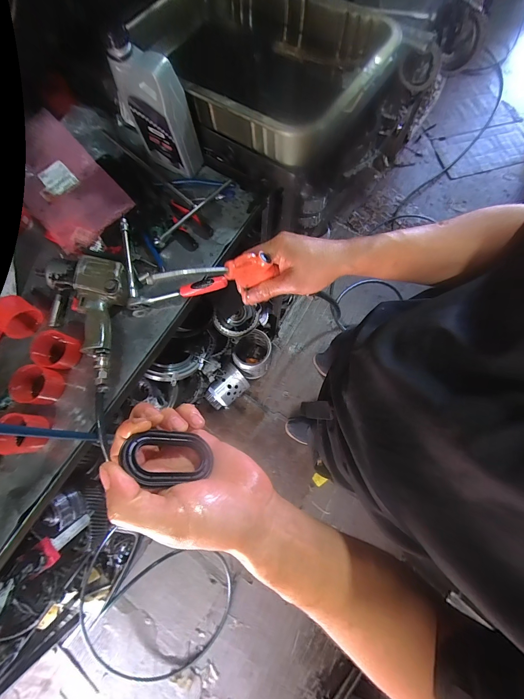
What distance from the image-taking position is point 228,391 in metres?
1.23

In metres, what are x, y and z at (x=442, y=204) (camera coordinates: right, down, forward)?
(0.903, -0.723, 1.490)

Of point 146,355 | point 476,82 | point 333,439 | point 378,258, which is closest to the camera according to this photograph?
point 378,258

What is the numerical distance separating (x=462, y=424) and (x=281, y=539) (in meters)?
0.15

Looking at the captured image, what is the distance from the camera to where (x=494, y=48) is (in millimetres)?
1559

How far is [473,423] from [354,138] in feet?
3.38

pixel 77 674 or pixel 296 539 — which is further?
pixel 77 674

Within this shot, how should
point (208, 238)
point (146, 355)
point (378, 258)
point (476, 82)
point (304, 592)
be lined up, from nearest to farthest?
1. point (304, 592)
2. point (378, 258)
3. point (146, 355)
4. point (208, 238)
5. point (476, 82)

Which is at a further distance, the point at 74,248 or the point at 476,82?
the point at 476,82

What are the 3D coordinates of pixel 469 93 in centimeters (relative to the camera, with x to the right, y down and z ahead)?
(109.4, -135.0, 157.2)

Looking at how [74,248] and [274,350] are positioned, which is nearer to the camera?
[74,248]

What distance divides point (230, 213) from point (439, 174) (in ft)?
4.67

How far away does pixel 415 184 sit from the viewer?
1519mm

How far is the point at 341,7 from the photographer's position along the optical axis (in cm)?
62.0

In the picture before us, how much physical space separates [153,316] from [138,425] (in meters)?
0.41

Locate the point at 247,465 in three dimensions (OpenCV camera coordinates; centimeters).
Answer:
(-1.2, 9.6, 24.7)

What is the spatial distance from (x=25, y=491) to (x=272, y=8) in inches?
45.37

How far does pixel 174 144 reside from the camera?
605 millimetres

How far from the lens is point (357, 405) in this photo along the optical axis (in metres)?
0.33

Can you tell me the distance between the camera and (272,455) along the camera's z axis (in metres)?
1.26

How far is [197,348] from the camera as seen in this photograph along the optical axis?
894mm

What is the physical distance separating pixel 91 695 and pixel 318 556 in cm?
155.2

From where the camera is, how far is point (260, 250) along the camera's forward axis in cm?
36.4
